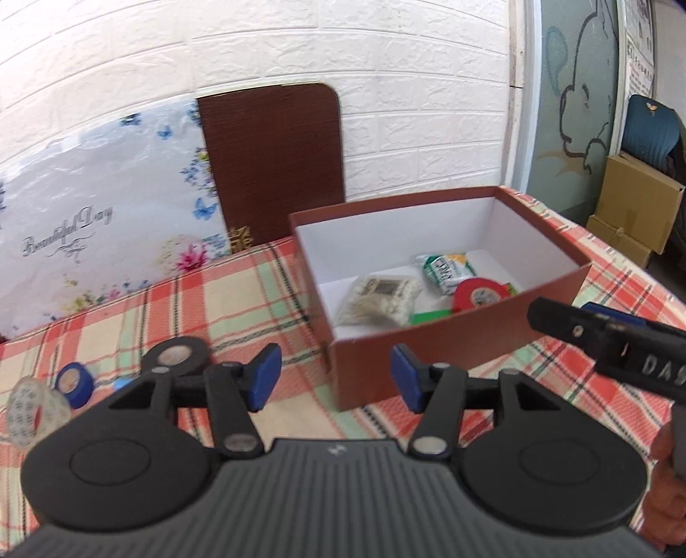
- How far are the red tape roll at (478, 294) and the green-and-white packet at (448, 268) from each other? Roughly is fine. Spell it out.
- six centimetres
- camera distance: the blue tape roll at (75, 382) less than the white brick wall at (386, 107)? (Y/N)
- Y
- How much distance lies between the brown box at (450, 348) and the black roll at (178, 354), point to point? Roughly is fine. Spell it out.
- twenty-five centimetres
- How far off is the white brick wall at (386, 107) from the spot at (497, 136)? Roughly is fine. Spell it out.
- thirty-four centimetres
- Judging from the image, how far is the dark wood board at (275, 168) from the floral plastic sheet at (99, 223)? Roughly is fine. Spell it out.
- twenty-seven centimetres
- what is distance of the plaid cloth at (257, 301) to the camera
Roughly is fine. Spell it out.
- thirty-eight centimetres
- What distance separates the spot at (192, 392) from the plaid cloth at (257, 301)? Roughly is fine. Spell it out.
- thirty centimetres
